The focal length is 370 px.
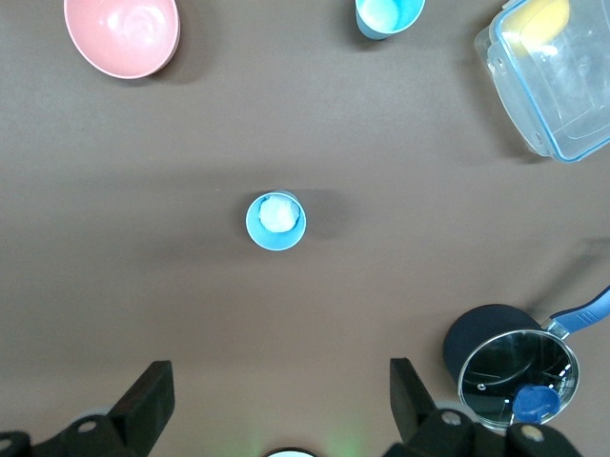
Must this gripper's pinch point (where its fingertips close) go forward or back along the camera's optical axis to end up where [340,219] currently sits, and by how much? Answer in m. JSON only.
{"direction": "forward", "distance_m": 0.394}

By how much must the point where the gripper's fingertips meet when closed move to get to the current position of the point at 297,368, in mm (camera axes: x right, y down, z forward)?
(-6, 179, 467)

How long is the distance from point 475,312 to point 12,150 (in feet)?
2.450

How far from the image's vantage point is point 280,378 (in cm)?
63.8

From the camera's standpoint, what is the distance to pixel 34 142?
536 mm

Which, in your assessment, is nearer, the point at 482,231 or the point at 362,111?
the point at 362,111

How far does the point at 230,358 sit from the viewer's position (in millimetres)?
629

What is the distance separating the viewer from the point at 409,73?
49.9 centimetres

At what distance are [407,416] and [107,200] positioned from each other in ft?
1.843

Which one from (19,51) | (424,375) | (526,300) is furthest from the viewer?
(424,375)

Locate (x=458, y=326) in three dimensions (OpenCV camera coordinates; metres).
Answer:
(0.242, 0.154, 0.586)

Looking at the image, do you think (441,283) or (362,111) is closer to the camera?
(362,111)

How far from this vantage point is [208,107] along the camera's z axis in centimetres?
51.8

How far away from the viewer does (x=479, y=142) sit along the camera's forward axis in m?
0.522

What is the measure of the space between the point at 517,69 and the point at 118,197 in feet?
1.856

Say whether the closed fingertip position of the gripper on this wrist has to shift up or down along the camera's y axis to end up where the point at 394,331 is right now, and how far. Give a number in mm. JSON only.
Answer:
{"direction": "down", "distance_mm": 109}

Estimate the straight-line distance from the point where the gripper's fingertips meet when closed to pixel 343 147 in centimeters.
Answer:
41.1

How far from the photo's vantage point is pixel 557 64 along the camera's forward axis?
452 millimetres

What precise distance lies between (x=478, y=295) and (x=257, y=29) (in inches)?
20.25

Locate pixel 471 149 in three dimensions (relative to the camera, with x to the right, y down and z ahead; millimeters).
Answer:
(234, -116, 524)

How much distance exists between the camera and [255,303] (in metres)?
0.600

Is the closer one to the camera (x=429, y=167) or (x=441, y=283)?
(x=429, y=167)

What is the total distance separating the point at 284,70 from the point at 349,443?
0.643 metres

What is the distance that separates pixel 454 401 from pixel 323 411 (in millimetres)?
231

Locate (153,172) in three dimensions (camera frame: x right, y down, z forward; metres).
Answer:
(-0.228, -0.085, 0.545)

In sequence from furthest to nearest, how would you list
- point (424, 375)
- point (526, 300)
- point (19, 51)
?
point (424, 375), point (526, 300), point (19, 51)

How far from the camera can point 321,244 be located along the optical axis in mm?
569
